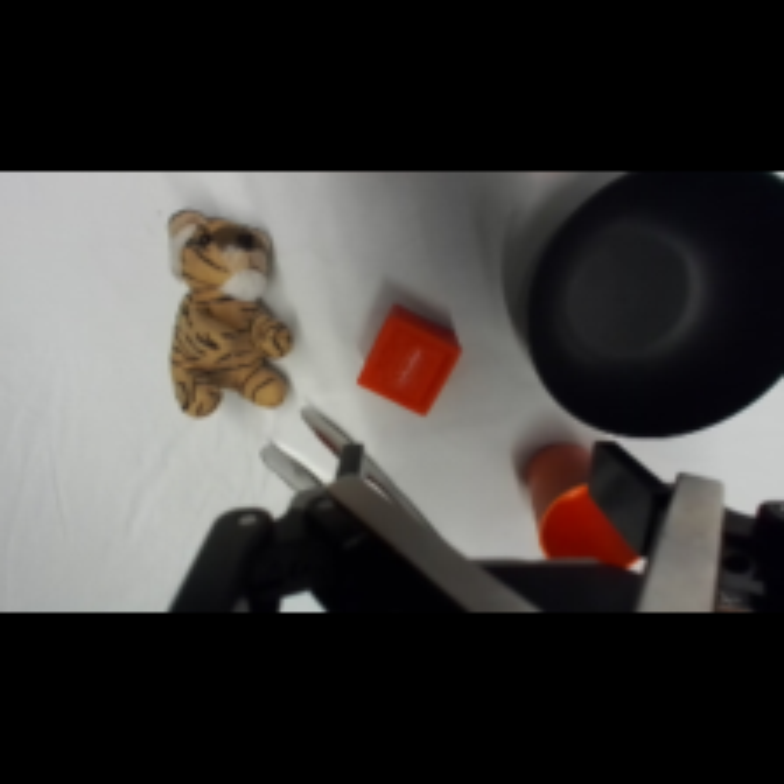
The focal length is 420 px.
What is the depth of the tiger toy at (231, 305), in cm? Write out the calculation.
True span ≈ 12.5 cm
Edges: (229, 221), (233, 389)
Apparent span = √((233 − 229)² + (389 − 221)²) = 168 px
Depth = focal length × true span / apparent span = 420 × 12.5 / 168 = 31.2 cm
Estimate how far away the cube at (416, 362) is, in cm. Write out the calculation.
True span ≈ 5.5 cm
Edges: (376, 342), (445, 376)
Apparent span = √((445 − 376)² + (376 − 342)²) = 77 px
Depth = focal length × true span / apparent span = 420 × 5.5 / 77 = 30.0 cm
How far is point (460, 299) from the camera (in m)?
0.330
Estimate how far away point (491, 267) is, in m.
0.321
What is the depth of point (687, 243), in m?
0.302
